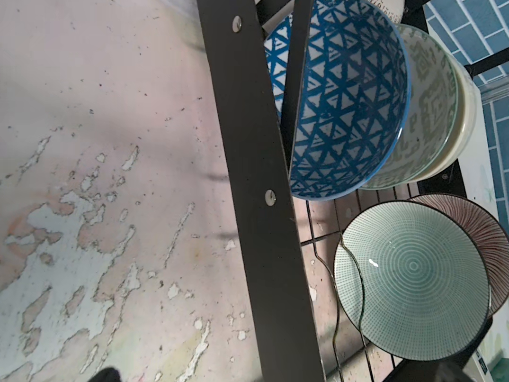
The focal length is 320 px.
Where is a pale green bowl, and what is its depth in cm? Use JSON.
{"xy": [413, 273], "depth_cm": 27.0}
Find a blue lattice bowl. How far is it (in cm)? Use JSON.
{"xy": [344, 95], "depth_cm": 21.9}
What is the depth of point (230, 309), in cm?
21.5
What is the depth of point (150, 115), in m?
0.201
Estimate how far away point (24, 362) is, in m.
0.142
